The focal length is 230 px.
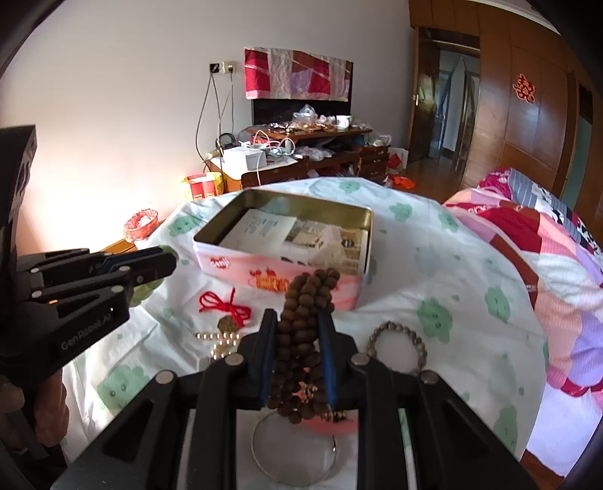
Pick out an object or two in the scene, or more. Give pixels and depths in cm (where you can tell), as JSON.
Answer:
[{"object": "red string charm", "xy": [226, 307]}, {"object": "thin silver bangle", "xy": [294, 460]}, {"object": "open pink tin box", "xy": [234, 260], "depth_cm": 23.6}, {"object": "grey bead bracelet", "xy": [398, 347]}]

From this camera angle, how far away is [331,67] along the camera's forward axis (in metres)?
1.340

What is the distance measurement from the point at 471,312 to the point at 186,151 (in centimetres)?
153.2

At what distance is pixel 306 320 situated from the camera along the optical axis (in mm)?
113

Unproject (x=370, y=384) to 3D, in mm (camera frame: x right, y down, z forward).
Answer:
(22, 43, 60)

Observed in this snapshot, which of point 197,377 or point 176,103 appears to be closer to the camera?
point 197,377

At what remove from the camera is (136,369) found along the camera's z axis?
5.77 inches

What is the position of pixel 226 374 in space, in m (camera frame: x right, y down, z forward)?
(-0.025, 0.042, 0.065)

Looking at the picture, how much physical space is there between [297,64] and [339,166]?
0.802 m

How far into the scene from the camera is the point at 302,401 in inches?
4.00

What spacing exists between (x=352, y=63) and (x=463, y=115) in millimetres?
3449

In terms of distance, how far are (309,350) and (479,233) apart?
52.2cm

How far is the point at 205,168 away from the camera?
137.7 centimetres

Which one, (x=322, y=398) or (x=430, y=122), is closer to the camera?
(x=322, y=398)

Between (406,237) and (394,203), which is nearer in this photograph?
(406,237)

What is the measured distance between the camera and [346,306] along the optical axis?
22.6 cm

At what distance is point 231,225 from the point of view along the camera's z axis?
327 mm

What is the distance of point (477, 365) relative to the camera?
0.522 feet
